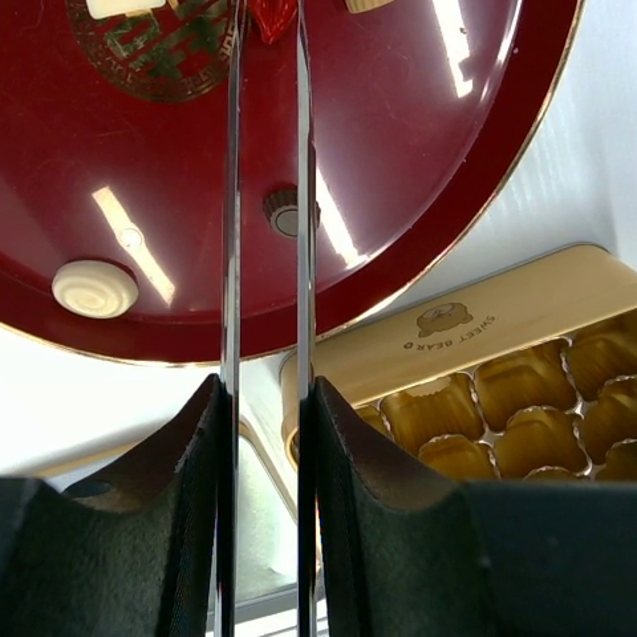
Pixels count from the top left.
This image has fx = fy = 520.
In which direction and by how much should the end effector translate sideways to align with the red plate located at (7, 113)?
10.8 cm to the left
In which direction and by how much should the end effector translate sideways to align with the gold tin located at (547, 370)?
13.4 cm to the right
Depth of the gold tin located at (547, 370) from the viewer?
25.1 cm
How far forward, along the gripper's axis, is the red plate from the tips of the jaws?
12.2 cm
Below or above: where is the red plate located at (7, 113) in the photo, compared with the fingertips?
above
